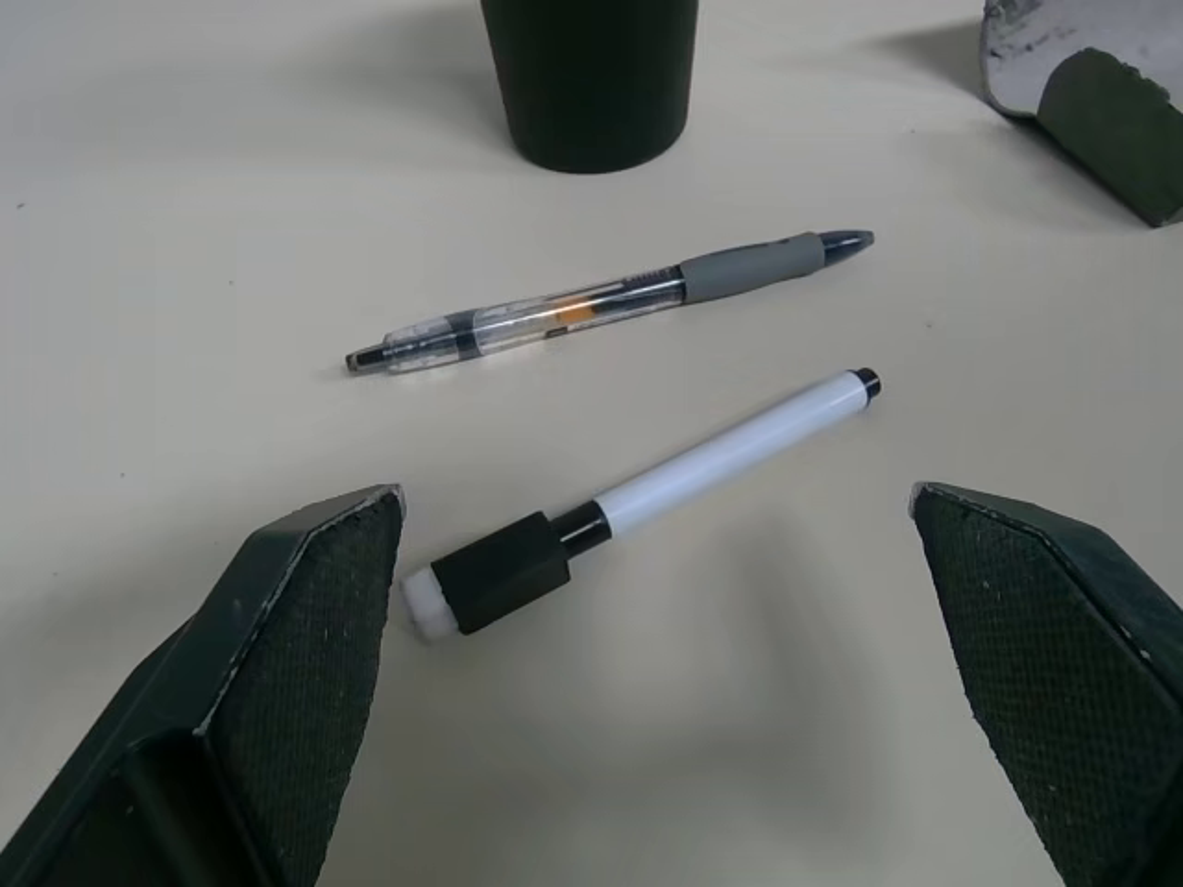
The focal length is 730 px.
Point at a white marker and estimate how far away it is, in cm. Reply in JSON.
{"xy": [487, 581], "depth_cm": 13.6}
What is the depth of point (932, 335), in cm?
17.7
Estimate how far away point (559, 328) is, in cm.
18.5
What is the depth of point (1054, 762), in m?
0.071
